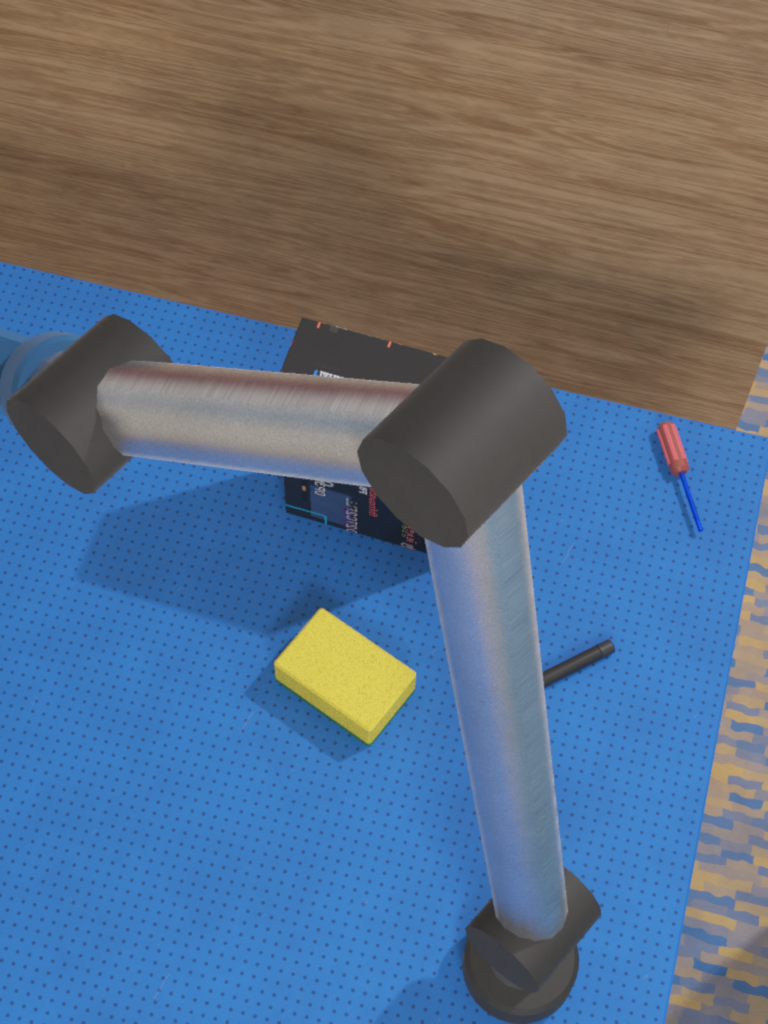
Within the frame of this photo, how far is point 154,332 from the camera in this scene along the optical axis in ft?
5.447

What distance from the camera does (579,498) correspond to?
1.584 meters

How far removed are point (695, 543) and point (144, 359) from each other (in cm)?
74.6

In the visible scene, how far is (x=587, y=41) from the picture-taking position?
1.721 metres

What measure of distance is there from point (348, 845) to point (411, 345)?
948 mm

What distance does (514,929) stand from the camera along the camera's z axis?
4.028 ft

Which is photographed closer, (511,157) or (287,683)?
(287,683)

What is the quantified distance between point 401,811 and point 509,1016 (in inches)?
7.36

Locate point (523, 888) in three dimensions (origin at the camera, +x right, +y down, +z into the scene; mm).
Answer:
(91, 245, 1167)

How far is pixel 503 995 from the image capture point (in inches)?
52.72

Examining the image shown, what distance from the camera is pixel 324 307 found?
7.298 ft

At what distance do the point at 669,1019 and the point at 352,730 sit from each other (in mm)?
1027

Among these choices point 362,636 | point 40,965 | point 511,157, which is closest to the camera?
point 40,965

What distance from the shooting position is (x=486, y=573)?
0.871 meters

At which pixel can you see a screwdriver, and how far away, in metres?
[677,461], 1.584 metres

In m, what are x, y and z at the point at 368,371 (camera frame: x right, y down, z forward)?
(-0.012, -0.108, 1.383)

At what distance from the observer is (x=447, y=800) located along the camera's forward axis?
144.8 cm

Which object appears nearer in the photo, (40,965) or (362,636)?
(40,965)
